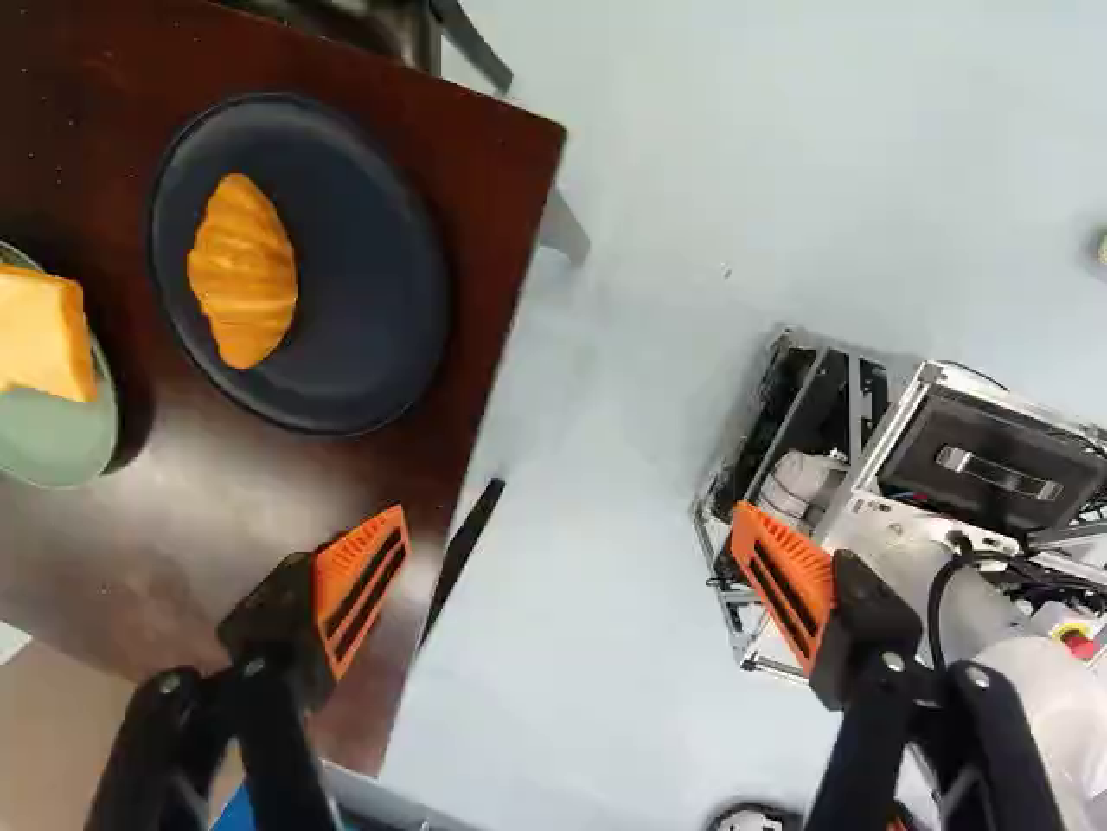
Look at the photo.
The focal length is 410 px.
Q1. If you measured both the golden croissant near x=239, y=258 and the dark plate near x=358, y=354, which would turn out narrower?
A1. the golden croissant

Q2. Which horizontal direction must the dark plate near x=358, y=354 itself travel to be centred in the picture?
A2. right

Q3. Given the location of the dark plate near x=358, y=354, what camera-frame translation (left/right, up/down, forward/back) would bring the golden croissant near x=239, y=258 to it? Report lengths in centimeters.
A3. right 6.6 cm, down 6.2 cm, forward 4.7 cm

